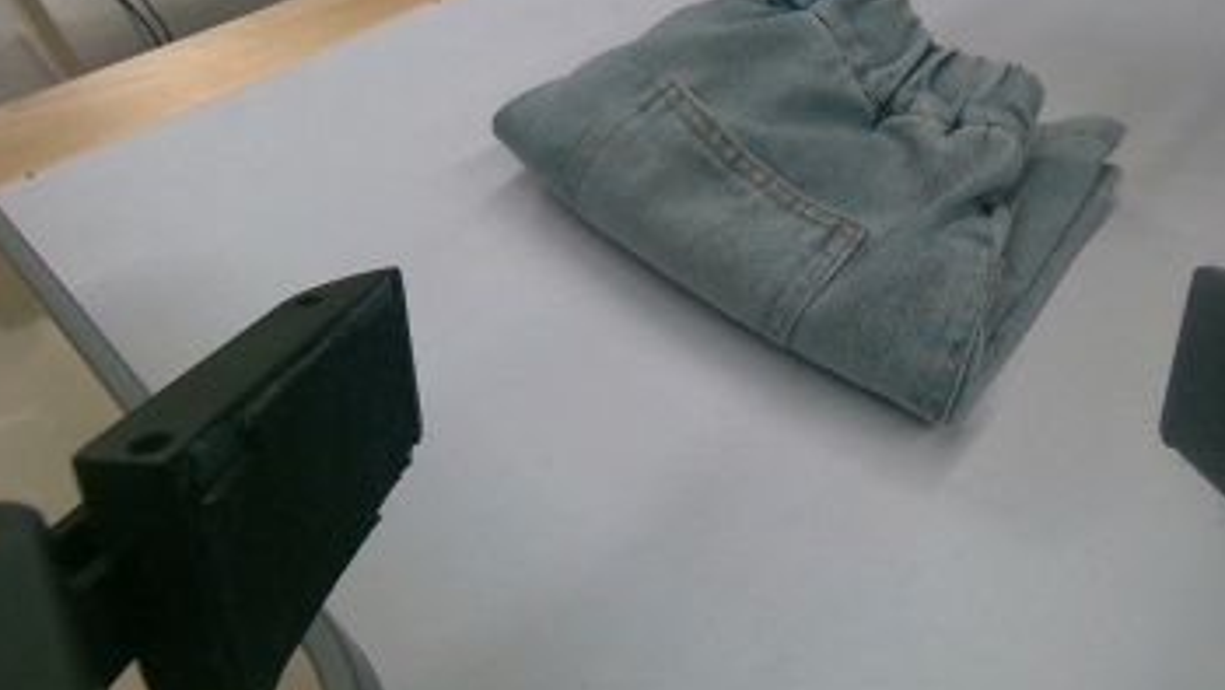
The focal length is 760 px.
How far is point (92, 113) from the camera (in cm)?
37.3
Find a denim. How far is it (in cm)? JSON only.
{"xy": [813, 159], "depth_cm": 26.4}
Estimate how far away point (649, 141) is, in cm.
26.0
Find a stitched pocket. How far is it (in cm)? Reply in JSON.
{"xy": [666, 183], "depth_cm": 25.6}
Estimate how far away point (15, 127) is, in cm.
36.3
